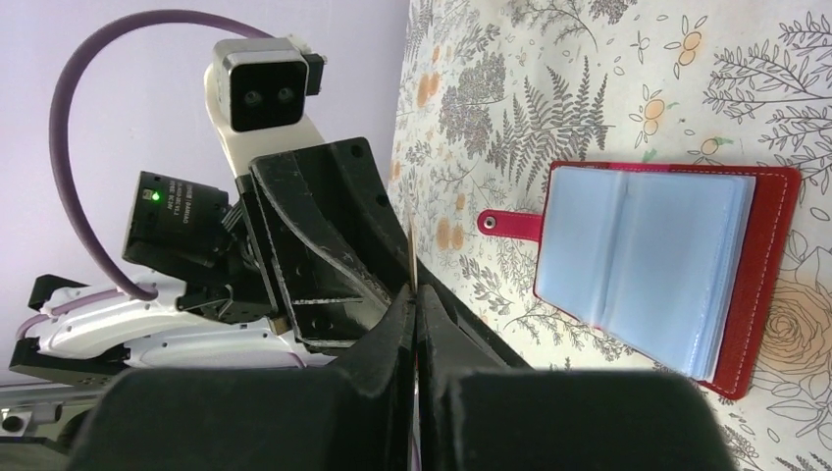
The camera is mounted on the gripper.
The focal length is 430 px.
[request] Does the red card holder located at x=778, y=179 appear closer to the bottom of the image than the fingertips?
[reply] No.
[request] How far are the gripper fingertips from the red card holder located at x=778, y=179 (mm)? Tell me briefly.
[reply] About 158 mm straight-line.
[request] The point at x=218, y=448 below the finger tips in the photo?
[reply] Yes.
